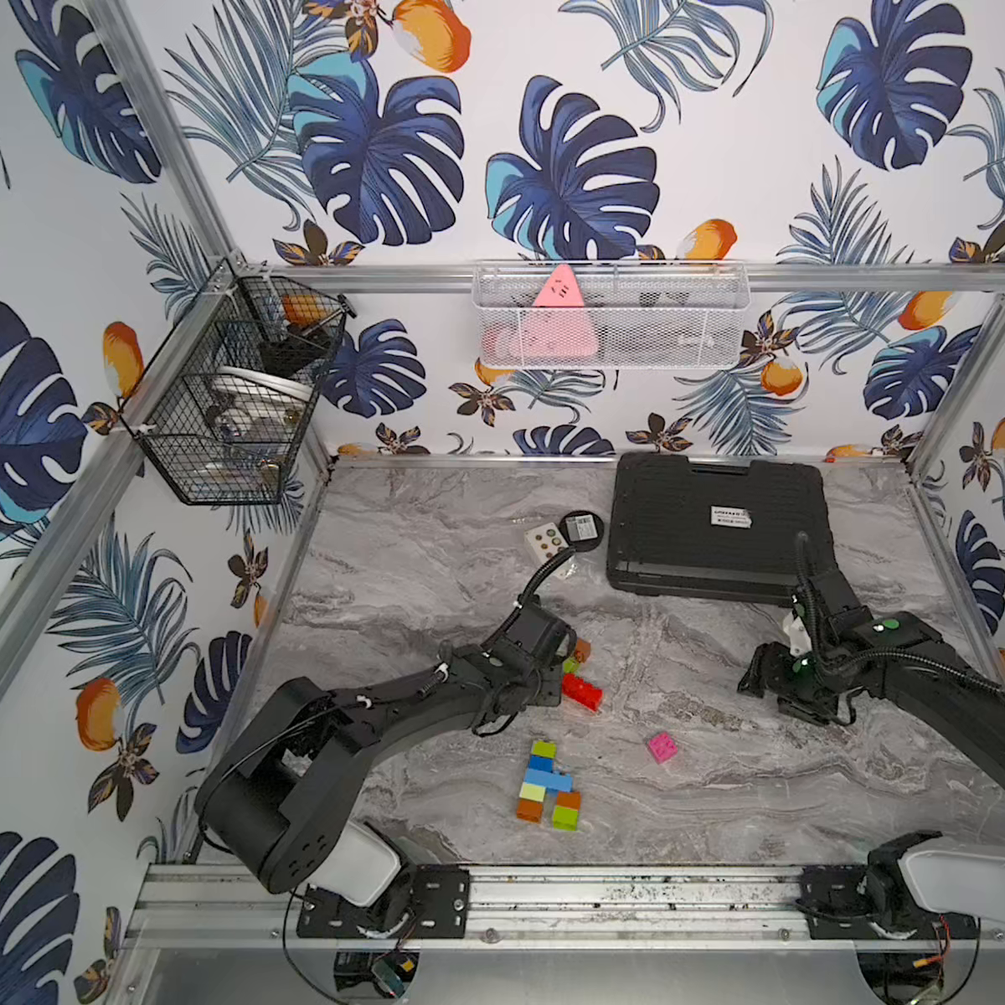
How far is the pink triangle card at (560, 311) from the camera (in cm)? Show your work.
Endpoints: (560, 265), (560, 357)
Physical span ~ 13.5 cm
Apparent span = 357 - 265 = 92 px
Focal length ~ 630 px
Depth = focal length * physical span / apparent span = 630 * 13.5 / 92 = 92.4 cm
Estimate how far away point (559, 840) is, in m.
0.81
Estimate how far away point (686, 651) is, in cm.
98.2
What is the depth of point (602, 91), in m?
0.77
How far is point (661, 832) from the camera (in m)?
0.82
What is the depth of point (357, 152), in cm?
83.0
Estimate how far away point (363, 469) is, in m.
1.24
